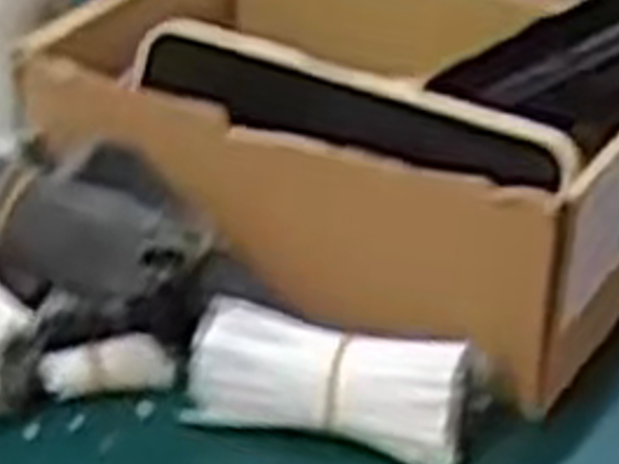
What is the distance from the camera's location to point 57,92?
1.989 ft

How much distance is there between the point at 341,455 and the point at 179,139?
0.403 feet

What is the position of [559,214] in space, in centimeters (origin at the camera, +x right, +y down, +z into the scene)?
(7.7, -0.6, 54.7)

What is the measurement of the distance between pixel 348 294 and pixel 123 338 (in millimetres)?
81

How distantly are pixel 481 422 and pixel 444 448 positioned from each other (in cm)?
4.2

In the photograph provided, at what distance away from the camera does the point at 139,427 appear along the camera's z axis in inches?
22.01

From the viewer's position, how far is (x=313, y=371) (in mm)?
552

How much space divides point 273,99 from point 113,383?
10.9cm

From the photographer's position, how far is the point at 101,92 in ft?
1.963

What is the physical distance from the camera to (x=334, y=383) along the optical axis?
0.550 m

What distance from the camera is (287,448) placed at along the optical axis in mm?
556

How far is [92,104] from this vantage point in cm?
60.3

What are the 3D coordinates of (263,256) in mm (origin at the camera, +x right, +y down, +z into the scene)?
(-16, 9, 609)

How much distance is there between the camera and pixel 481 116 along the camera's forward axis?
22.64 inches

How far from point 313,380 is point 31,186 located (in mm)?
114

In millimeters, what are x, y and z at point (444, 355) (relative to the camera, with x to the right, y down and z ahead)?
(42, 39, 549)

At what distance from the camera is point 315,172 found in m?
0.574

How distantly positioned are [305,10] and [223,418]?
0.199 meters
